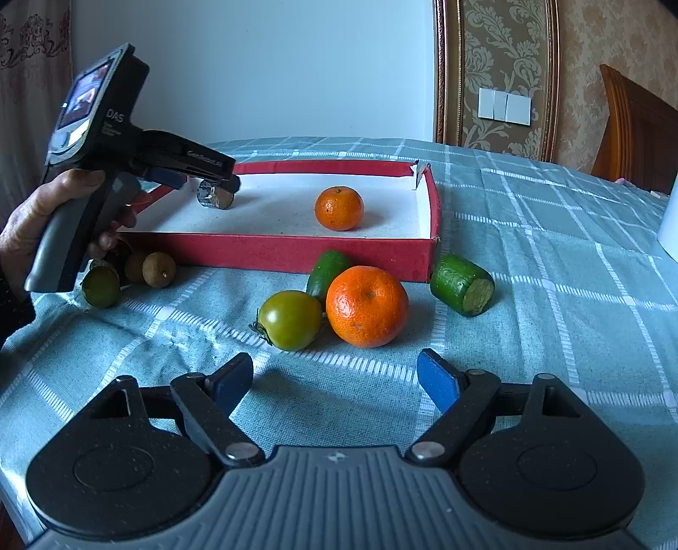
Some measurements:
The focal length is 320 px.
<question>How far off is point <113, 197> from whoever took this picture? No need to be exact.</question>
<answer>18 cm</answer>
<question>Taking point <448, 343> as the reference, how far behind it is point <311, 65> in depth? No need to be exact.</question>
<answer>57 cm</answer>
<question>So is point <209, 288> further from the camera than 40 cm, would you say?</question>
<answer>no</answer>
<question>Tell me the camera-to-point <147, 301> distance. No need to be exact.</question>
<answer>21 cm</answer>
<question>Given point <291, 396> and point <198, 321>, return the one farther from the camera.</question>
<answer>point <198, 321></answer>
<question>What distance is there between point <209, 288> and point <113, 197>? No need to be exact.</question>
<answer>10 cm</answer>
